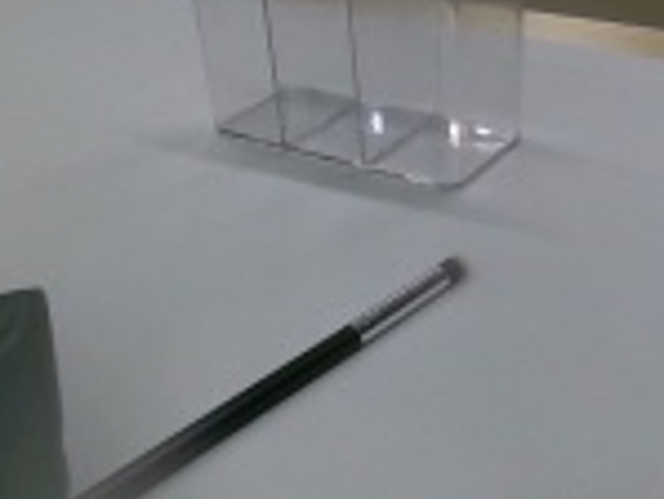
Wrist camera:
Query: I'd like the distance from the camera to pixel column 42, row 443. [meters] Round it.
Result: 0.09 meters
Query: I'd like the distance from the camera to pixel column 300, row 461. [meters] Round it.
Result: 0.25 meters
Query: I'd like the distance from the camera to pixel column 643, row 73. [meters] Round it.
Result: 0.45 meters
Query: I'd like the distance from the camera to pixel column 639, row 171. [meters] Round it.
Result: 0.37 meters
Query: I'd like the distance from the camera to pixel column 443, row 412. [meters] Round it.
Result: 0.26 meters
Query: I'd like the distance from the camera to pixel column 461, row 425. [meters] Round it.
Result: 0.26 meters
